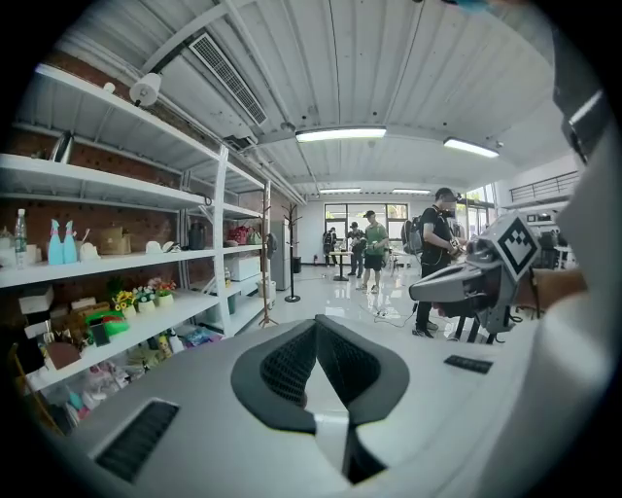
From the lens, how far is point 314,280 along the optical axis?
384.4 centimetres

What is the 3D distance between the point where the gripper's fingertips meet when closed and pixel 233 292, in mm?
1545

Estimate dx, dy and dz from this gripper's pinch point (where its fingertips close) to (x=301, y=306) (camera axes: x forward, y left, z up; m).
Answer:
(2.207, 0.206, -0.916)

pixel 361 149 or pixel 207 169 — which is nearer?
pixel 207 169

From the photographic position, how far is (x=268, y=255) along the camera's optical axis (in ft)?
5.076

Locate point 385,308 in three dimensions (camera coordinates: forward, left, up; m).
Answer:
(2.137, -1.153, -0.981)

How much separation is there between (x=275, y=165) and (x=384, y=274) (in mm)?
4354

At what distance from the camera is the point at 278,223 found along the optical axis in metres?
2.962

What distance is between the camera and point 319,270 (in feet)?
16.137

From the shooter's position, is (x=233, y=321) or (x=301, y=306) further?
(x=301, y=306)

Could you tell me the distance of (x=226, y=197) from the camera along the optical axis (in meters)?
1.958

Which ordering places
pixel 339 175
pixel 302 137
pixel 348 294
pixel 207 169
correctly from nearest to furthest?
1. pixel 207 169
2. pixel 302 137
3. pixel 348 294
4. pixel 339 175

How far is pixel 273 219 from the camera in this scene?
380.8cm

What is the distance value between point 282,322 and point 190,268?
1342 millimetres

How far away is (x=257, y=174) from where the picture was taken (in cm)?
285.8

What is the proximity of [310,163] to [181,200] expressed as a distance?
10.004 feet

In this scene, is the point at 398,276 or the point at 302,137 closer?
the point at 302,137

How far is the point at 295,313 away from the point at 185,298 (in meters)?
1.490

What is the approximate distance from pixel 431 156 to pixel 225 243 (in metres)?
4.088

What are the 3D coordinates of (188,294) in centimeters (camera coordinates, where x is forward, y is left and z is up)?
(111.3, 119.6, -43.9)

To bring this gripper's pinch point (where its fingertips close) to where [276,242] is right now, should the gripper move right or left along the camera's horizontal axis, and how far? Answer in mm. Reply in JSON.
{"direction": "left", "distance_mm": 411}

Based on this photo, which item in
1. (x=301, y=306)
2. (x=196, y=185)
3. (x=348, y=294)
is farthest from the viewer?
(x=348, y=294)

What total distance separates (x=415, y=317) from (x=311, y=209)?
173.31 inches

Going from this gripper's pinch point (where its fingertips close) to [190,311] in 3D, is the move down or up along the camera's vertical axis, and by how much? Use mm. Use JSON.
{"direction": "down", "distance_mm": 414}

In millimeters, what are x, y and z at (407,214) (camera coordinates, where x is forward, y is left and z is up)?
(5028, -3612, 1299)

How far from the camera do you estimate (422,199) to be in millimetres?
4815

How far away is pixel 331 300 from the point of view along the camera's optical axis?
2.584 metres
